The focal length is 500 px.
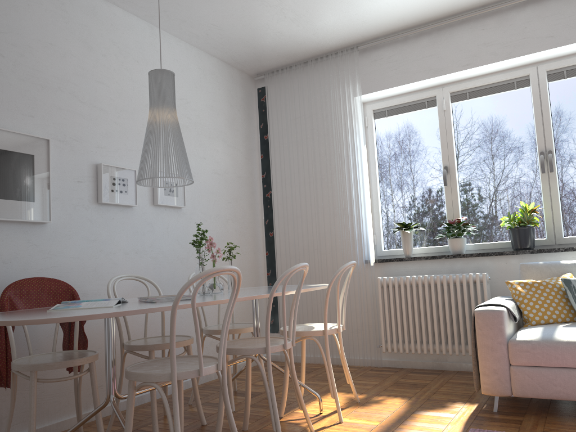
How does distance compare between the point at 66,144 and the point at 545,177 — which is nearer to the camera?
the point at 66,144

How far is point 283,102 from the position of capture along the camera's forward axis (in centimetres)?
494

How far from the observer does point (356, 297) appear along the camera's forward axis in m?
4.43

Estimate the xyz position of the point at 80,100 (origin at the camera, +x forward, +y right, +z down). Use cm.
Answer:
(335, -140, -83)

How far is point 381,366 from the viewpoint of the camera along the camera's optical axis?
4286 mm

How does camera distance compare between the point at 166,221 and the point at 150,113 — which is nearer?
the point at 150,113

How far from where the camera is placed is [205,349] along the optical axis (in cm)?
418

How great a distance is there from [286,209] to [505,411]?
264 cm

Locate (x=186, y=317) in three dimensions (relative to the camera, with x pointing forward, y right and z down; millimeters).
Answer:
(4022, -819, 748)

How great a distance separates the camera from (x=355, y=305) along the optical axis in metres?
4.43

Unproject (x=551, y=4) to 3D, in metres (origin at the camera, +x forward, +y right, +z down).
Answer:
(3.81, 2.01, -1.69)

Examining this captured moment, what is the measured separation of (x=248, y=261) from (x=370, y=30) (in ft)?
7.77

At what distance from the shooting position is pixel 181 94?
4226 mm

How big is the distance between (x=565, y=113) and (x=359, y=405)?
2789 millimetres

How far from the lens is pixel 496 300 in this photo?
3213mm

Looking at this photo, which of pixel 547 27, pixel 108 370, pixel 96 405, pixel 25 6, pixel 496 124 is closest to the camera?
pixel 108 370

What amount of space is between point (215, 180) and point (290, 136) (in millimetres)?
903

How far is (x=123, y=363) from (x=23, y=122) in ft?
5.09

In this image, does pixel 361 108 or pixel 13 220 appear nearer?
pixel 13 220

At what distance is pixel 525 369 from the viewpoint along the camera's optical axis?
9.06 ft

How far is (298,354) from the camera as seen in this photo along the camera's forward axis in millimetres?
4716

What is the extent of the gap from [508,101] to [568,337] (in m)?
2.23

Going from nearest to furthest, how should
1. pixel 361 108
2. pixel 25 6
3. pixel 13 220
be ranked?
pixel 13 220
pixel 25 6
pixel 361 108
